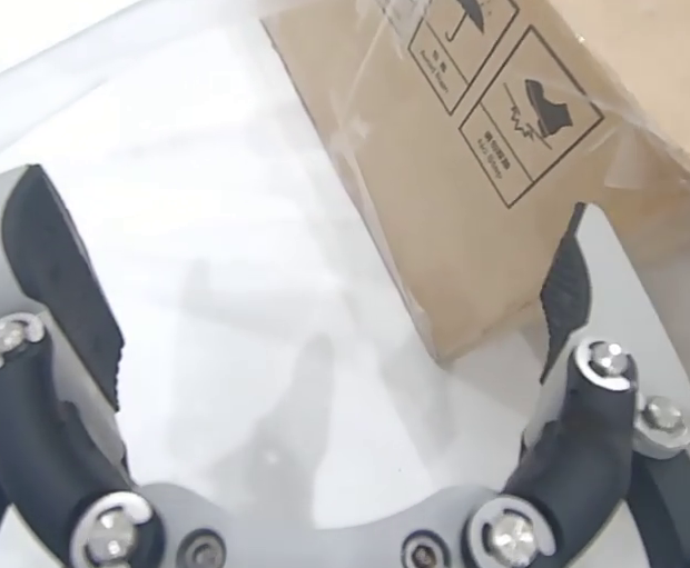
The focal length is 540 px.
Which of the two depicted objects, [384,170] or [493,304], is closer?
[493,304]

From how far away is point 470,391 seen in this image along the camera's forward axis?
26.3 centimetres

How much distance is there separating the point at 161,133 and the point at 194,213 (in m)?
0.051

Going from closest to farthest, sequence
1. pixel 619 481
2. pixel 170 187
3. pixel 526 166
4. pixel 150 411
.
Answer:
pixel 619 481, pixel 526 166, pixel 150 411, pixel 170 187

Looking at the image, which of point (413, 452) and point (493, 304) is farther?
point (413, 452)

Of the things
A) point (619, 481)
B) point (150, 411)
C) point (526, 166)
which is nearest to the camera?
point (619, 481)

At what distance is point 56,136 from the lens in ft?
0.835

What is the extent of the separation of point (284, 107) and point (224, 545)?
26.3 centimetres

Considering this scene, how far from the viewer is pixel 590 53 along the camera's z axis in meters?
0.126

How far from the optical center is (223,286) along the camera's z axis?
0.827 feet

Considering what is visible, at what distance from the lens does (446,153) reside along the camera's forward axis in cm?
19.2

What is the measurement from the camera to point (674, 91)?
124mm

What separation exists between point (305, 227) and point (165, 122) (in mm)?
96

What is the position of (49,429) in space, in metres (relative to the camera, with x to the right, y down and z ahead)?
(-0.039, 0.019, 0.071)

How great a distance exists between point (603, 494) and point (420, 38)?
15.5cm

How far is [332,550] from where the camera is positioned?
0.220 feet

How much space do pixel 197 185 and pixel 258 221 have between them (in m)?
0.037

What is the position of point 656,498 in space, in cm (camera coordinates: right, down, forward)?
(4.5, 3.1, 8.5)

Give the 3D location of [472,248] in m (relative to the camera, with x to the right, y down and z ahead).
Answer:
(0.047, -0.013, 0.199)

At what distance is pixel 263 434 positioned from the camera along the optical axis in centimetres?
23.5

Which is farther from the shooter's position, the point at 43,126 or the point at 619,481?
the point at 43,126

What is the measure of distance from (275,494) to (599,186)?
0.169 metres

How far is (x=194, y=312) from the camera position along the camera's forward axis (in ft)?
0.803
